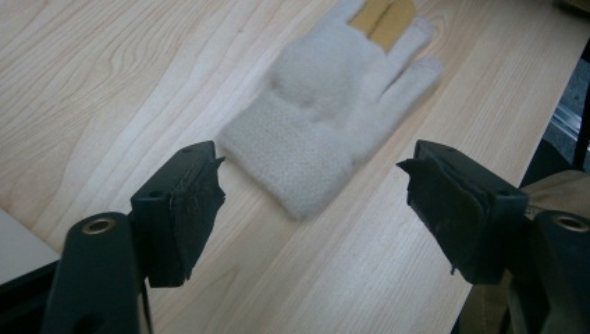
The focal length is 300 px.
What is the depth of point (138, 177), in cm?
18.6
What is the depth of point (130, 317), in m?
0.048
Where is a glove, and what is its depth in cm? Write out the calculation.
Location: (324, 113)
Edges: (283, 50), (384, 140)
Size in pixels = sqrt((384 - 283)^2 + (140 - 50)^2) = 135 px
Real size: about 9.2 cm
Depth = focal length * real size / size in pixels = 300 * 9.2 / 135 = 20.4 cm
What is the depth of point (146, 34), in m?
0.219
